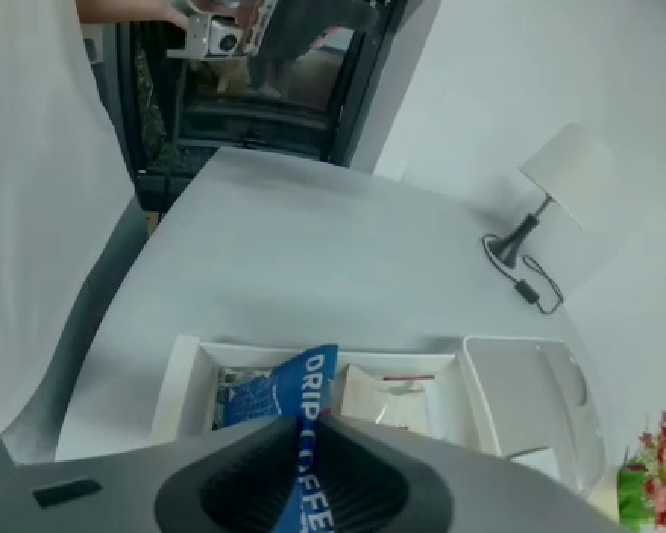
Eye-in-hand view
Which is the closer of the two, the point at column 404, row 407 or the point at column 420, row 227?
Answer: the point at column 404, row 407
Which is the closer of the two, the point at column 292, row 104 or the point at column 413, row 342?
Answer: the point at column 413, row 342
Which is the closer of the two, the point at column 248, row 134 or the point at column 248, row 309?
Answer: the point at column 248, row 309
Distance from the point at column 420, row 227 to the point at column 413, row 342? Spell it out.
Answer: thirty-one centimetres
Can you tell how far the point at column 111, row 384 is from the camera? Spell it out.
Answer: thirteen centimetres
